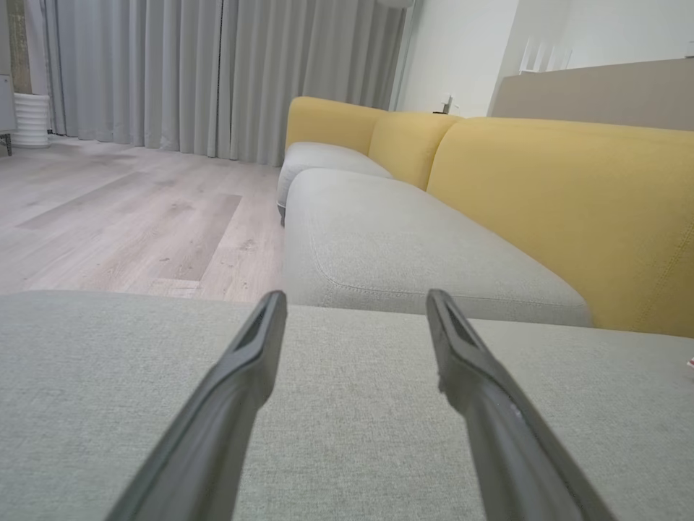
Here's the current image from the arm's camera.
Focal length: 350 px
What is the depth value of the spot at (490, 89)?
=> 5.8 ft
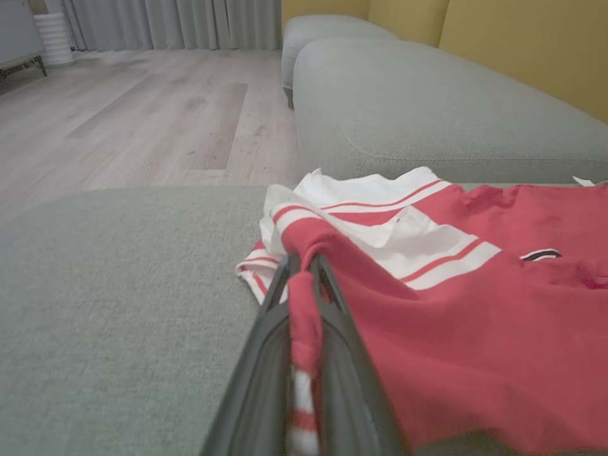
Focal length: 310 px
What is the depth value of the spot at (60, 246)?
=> 0.7 ft
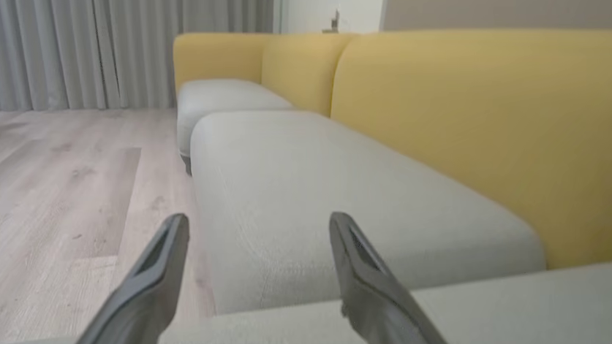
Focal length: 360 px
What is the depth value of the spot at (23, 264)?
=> 3.1 ft
